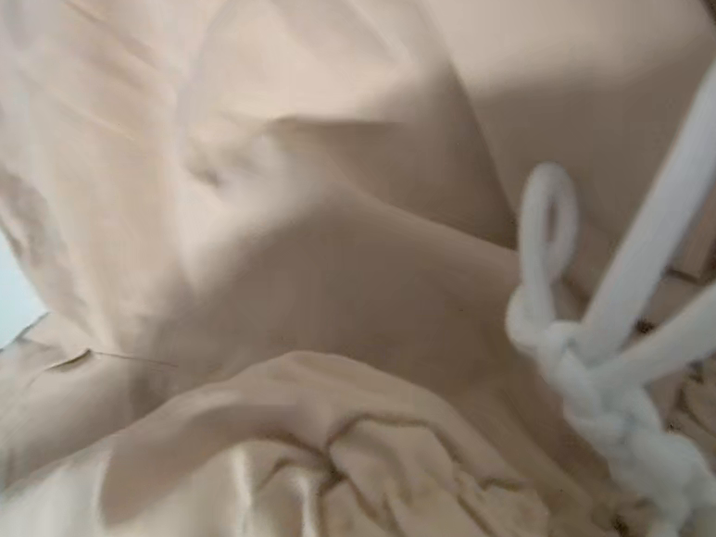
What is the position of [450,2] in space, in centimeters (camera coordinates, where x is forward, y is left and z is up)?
(13.3, -2.0, 5.4)

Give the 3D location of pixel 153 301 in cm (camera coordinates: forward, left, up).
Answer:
(27.0, 8.9, -1.3)

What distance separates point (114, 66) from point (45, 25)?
4.3 cm

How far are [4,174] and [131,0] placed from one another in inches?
7.40

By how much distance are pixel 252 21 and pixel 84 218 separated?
0.453ft

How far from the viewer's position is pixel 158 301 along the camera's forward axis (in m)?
0.268

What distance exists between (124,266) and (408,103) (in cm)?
16.8

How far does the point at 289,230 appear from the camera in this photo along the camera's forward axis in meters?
0.189

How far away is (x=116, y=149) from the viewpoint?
0.266 metres

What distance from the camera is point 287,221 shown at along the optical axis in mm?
189

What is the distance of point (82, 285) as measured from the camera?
29.1cm

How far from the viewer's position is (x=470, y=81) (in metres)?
0.135

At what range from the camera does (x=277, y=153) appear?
18.3 cm

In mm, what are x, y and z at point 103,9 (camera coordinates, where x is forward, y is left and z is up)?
(261, 108, 103)

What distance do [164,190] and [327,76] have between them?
11.4cm

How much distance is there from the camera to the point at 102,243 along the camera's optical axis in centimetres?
27.8

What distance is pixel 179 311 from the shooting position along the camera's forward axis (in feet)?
0.853

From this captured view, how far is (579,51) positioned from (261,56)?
0.103 meters
